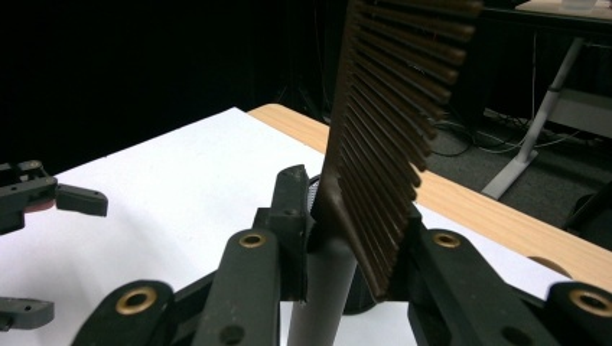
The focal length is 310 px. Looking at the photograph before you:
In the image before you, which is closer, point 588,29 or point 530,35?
point 588,29

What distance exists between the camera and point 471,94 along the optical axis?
1499 millimetres

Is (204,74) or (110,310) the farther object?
(204,74)

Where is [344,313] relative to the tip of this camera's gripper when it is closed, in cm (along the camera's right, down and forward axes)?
(2.6, 12.0, 16.6)

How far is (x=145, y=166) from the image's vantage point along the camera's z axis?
468 millimetres

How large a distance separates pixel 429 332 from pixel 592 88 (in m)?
1.991

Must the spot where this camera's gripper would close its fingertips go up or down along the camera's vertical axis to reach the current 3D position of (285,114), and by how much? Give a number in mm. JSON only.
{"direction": "up", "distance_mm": 122}

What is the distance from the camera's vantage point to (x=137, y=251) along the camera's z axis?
342 millimetres

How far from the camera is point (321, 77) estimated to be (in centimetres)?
173.4

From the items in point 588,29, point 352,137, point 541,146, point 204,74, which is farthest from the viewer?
point 541,146

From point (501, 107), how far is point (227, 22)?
1446mm

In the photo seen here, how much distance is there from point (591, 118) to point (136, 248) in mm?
1623

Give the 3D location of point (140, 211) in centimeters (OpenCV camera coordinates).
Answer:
(-20.7, 4.9, 39.2)

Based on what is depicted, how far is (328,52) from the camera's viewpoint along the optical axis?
1654 mm

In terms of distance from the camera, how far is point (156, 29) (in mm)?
1052

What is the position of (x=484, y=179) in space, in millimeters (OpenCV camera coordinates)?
(830, 33, 1448)

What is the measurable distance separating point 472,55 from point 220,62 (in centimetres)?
112.6

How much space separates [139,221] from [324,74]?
1506 millimetres

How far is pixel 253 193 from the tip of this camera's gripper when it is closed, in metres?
0.312

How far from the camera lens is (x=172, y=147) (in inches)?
19.95

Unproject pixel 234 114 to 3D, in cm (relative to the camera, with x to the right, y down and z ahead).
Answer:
(-13.4, -10.9, 59.4)

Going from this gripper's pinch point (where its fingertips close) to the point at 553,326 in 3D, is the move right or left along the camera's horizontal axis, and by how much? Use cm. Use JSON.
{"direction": "right", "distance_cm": 3.6}

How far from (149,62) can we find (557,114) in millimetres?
1628

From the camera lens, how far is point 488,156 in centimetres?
158.6

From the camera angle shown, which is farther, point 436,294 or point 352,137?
point 352,137

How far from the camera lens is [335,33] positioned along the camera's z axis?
1.577m

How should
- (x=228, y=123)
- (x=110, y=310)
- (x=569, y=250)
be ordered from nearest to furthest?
1. (x=110, y=310)
2. (x=569, y=250)
3. (x=228, y=123)
